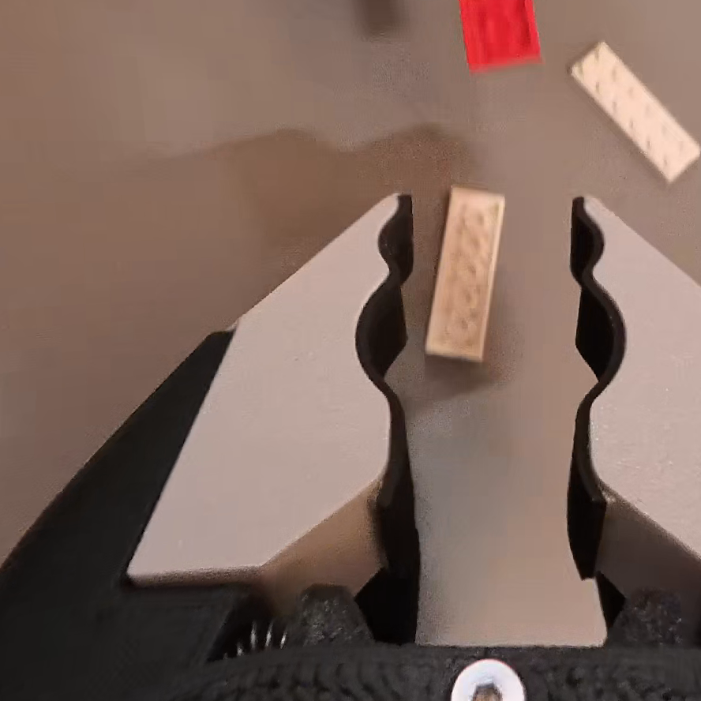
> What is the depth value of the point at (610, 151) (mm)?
184 mm
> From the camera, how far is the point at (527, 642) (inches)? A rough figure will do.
7 in
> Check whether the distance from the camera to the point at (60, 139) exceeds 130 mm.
yes
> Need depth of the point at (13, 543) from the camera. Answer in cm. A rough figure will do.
18 cm
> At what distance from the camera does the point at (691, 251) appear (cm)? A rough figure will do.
18 cm
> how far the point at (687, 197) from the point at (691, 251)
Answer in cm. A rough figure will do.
2 cm
